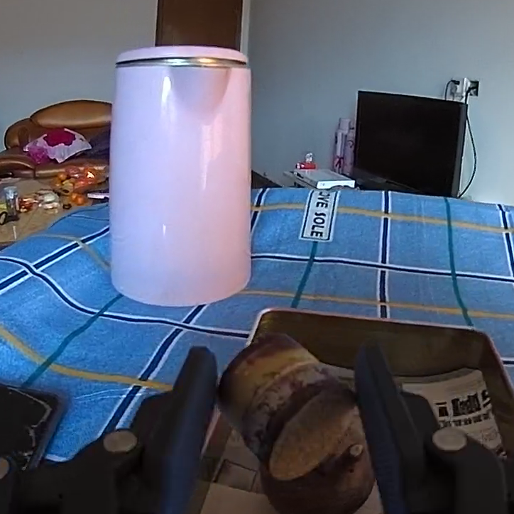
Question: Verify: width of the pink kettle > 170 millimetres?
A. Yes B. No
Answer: B

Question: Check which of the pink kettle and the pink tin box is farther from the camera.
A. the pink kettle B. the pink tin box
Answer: A

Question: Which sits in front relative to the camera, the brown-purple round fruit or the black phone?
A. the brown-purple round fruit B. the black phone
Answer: A

